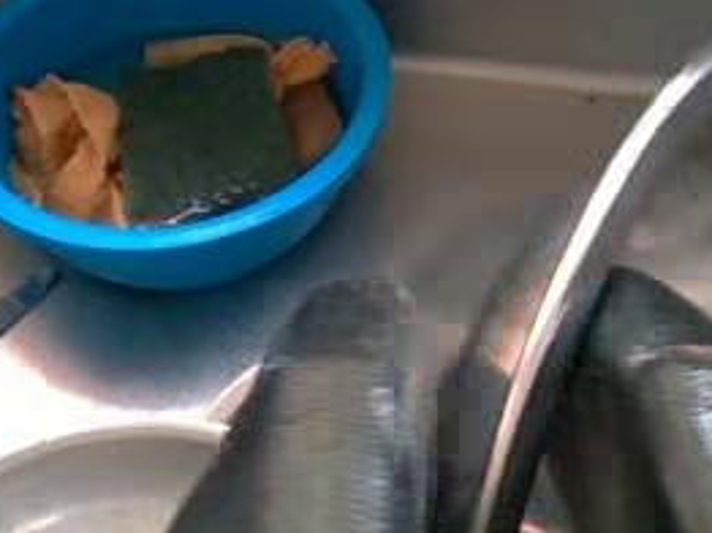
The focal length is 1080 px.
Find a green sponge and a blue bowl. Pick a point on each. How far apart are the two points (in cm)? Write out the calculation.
Green sponge: at (205, 129), depth ≈ 40.5 cm
Blue bowl: at (82, 20), depth ≈ 42.7 cm
Difference across the image ≈ 6.9 cm
Depth difference = 42.7 - 40.5 = 2.2 cm
Total distance = sqrt(difference across the image^2 + depth difference^2) = sqrt(6.9^2 + 2.2^2) = 7.2 cm
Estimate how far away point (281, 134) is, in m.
0.401
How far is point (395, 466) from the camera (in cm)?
6.7
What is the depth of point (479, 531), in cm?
7.7
